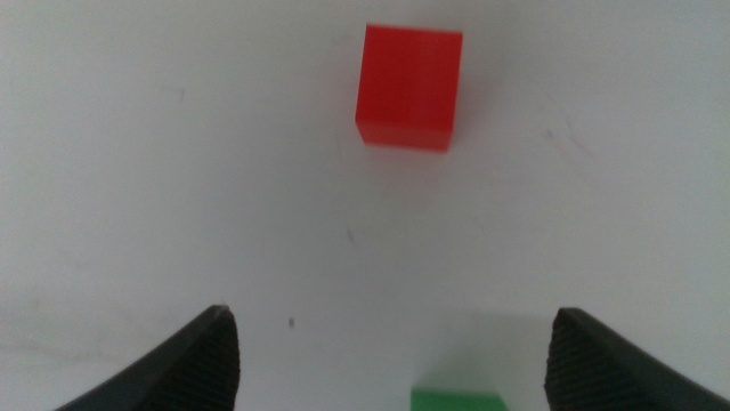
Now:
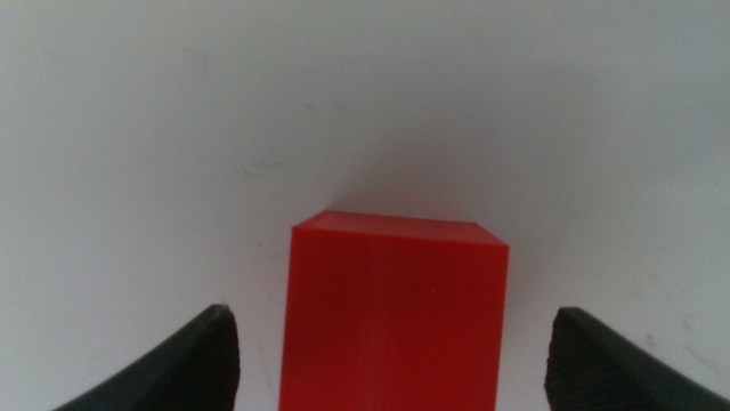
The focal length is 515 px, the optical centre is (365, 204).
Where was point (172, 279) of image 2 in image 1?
[298, 106]
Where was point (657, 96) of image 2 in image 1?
[561, 17]
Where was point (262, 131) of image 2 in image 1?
[355, 27]
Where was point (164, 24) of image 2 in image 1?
out of view
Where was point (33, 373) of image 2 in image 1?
[213, 156]
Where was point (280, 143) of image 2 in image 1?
[363, 34]
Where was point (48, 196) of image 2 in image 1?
[236, 59]
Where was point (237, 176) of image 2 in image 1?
[339, 51]
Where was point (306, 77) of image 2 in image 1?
[380, 0]
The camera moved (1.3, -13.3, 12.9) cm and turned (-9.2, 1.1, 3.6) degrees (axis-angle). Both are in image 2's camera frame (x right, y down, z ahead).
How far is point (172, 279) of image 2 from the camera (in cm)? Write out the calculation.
In image 1: (298, 106)
Lens distortion: small
With the camera's turn undone = (298, 106) rotated by (9.2, -1.1, -3.6) degrees = (276, 21)
Disparity in y = 21 − 279 = -258 px
Pixels from centre = 21 − 204 = -183 px
Depth = (focal length × move down − pixels from centre × move ahead) / disparity = (515 × (-13.3) − (-183) × 12.9) / (-258) = (-6849.5 − (-2360.7)) / (-258) = -4488.8 / (-258) = 17.4 cm
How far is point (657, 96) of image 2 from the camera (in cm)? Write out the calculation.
In image 1: (561, 17)
Lens distortion: small
With the camera's turn undone = (561, 17) rotated by (9.2, -1.1, -3.6) degrees = (549, -94)
Disparity in y = -94 − 96 = -190 px
Pixels from centre = -94 − 204 = -298 px
Depth = (focal length × move down − pixels from centre × move ahead) / disparity = (515 × (-13.3) − (-298) × 12.9) / (-190) = (-6849.5 − (-3844.2)) / (-190) = -3005.3 / (-190) = 15.8 cm
